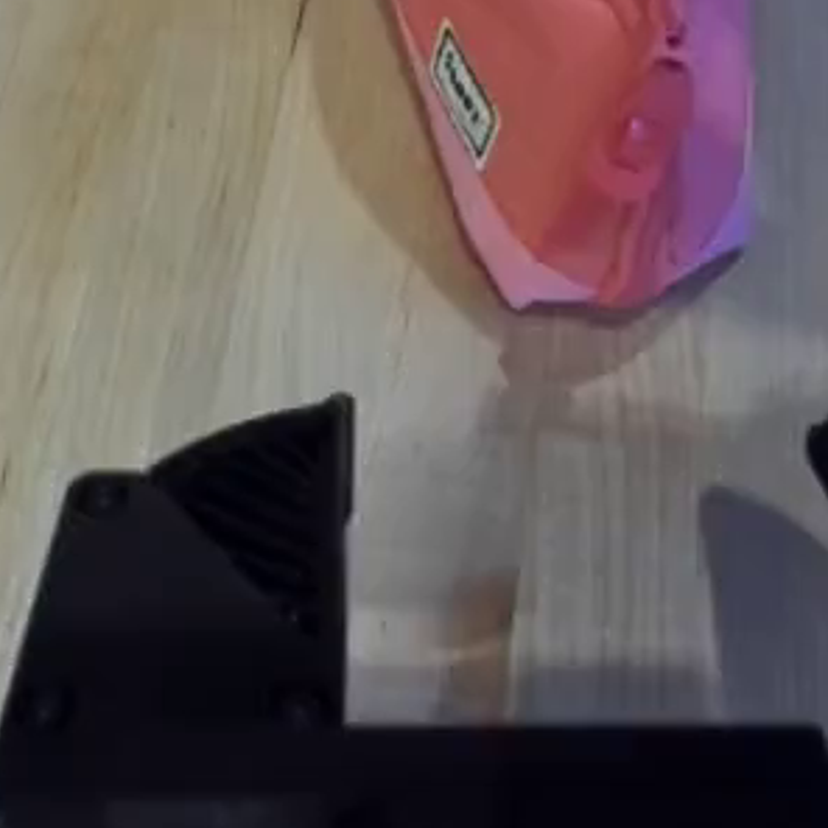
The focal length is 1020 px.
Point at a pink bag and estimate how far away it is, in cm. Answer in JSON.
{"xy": [577, 57], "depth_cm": 23.8}
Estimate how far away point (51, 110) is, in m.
0.332
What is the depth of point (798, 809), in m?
0.098
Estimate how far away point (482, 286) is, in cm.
30.1
